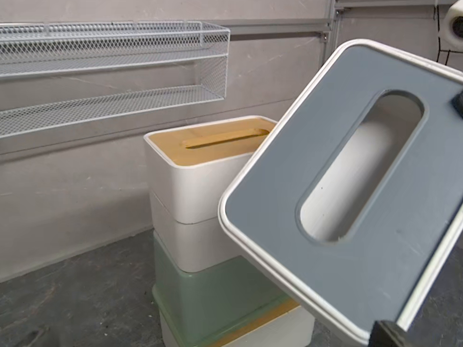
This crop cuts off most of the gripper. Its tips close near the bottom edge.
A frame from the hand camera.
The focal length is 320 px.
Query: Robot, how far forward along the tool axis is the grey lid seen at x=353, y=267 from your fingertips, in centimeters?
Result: 6.7
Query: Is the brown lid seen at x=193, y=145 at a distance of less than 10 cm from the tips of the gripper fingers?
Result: no
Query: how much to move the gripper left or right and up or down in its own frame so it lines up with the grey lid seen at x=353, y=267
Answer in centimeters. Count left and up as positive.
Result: (-7.4, -3.5)
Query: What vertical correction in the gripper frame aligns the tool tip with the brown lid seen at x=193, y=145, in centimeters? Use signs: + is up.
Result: -4.9
